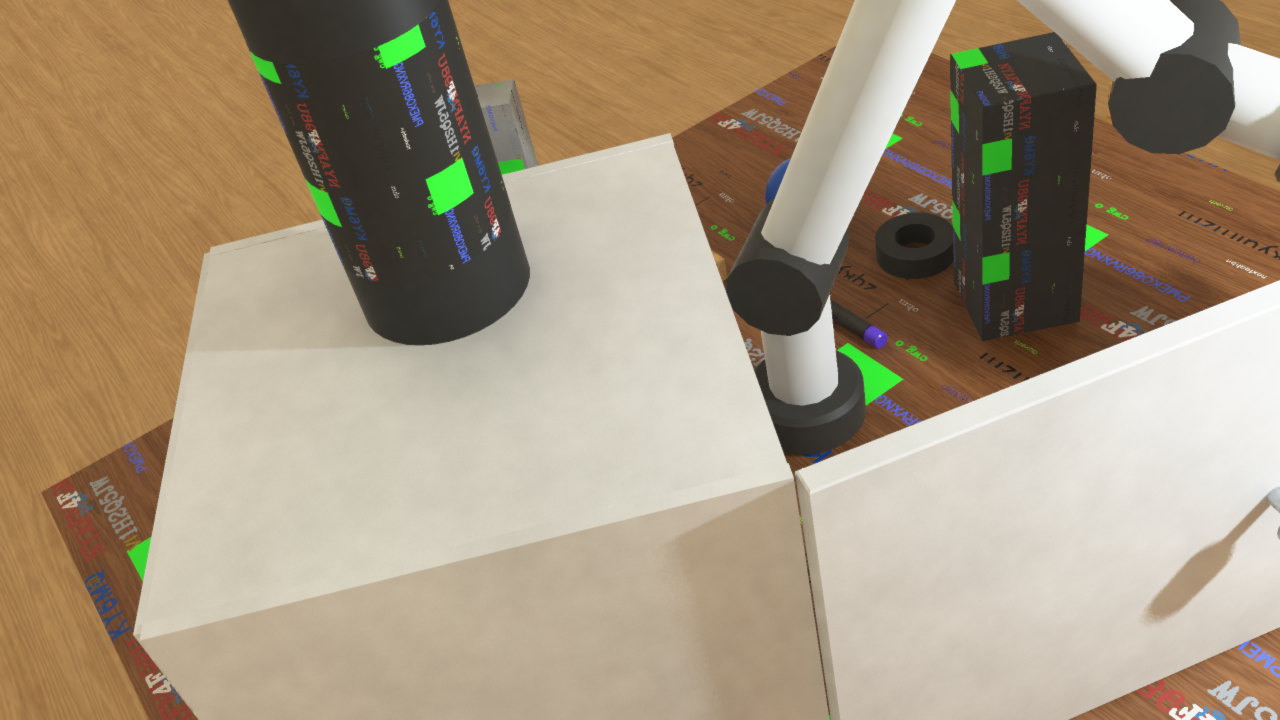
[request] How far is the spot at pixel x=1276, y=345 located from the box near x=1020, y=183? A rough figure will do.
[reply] approx. 31 centimeters
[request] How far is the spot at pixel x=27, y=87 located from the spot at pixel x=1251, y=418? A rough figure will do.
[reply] approx. 334 centimeters
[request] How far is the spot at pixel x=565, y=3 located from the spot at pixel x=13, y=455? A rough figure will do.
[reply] approx. 164 centimeters
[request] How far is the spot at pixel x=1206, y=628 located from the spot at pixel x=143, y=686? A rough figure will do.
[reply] approx. 66 centimeters
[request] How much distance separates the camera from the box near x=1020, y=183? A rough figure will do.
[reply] approx. 82 centimeters
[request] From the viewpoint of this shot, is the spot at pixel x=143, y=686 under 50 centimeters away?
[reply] no
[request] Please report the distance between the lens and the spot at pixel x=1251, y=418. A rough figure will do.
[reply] approx. 56 centimeters
